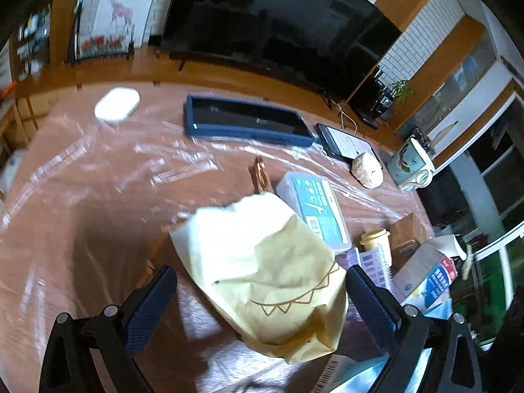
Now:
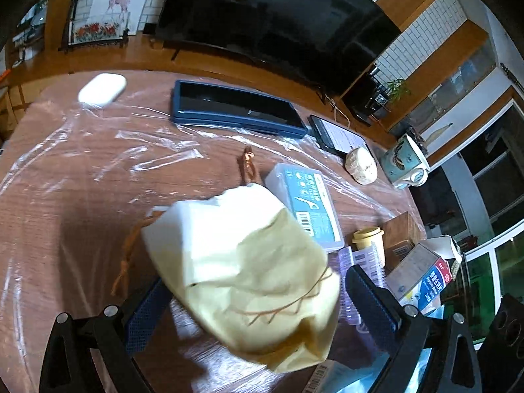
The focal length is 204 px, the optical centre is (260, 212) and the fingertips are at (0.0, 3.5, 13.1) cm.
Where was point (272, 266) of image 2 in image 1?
[286, 263]
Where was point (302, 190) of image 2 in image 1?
[311, 196]
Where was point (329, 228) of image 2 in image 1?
[337, 231]
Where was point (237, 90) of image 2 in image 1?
[245, 103]
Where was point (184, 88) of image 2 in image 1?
[196, 103]
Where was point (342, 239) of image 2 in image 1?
[350, 241]
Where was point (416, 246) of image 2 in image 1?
[421, 245]
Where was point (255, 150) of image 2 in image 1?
[266, 160]
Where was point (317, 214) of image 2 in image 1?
[325, 218]
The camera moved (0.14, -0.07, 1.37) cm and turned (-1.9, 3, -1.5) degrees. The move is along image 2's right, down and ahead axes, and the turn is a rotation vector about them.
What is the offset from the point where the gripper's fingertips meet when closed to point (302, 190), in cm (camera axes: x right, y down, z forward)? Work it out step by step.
Same point in image 1: (311, 196)
Lens distortion: small
Corrected for the turn = (311, 196) rotated by (1.9, -3, 1.5) degrees = (300, 191)
Shift in x = 300 − 302 = -2 px, too small to triangulate
Depth ≈ 16.8 cm
Right of the camera = (x − centre x) × depth ÷ focal length = (302 − 260) × 16.8 ÷ 204 = 3.5 cm
Down from the camera = (y − centre y) × depth ÷ focal length = (190 − 212) × 16.8 ÷ 204 = -1.8 cm
Offset = (right, down, depth) − fingertips = (3.5, -1.8, 16.8) − (0.0, 3.5, 13.1) = (3.5, -5.3, 3.7) cm
Between the fingers? no
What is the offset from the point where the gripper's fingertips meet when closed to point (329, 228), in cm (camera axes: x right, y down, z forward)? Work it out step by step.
Same point in image 1: (337, 231)
Lens distortion: small
Corrected for the turn = (337, 231) rotated by (1.9, -3, 1.5) degrees = (324, 226)
Shift in x = 324 − 329 = -5 px, too small to triangulate
Depth ≈ 16.3 cm
Right of the camera ≈ 5.8 cm
Down from the camera ≈ 1.4 cm
Offset = (right, down, depth) − fingertips = (5.8, 1.4, 16.3) − (0.0, 3.5, 13.1) = (5.8, -2.1, 3.2) cm
Between the fingers? no
